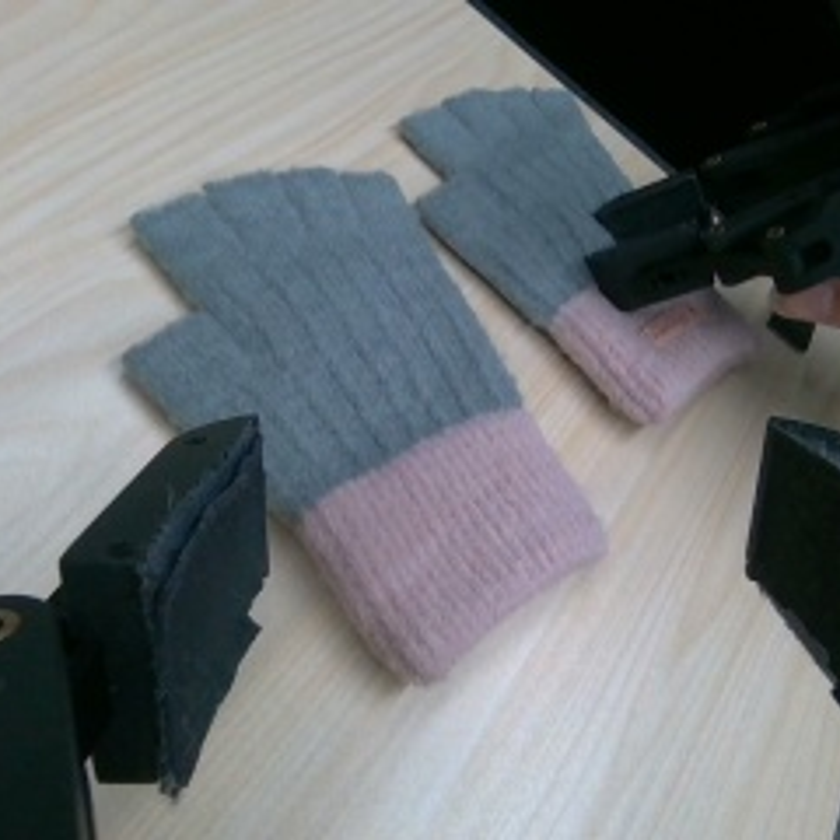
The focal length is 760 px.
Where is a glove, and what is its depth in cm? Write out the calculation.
Position in the image: (334, 341)
Endpoints: (197, 196), (512, 607)
Size in pixels = √((512 − 197)² + (607 − 196)²) = 518 px
Real size ≈ 15.2 cm
Distance = focal length × real size ÷ size in pixels = 760 × 15.2 ÷ 518 = 22.3 cm
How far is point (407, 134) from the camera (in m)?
0.290
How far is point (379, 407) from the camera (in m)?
0.214
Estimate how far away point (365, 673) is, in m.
0.190
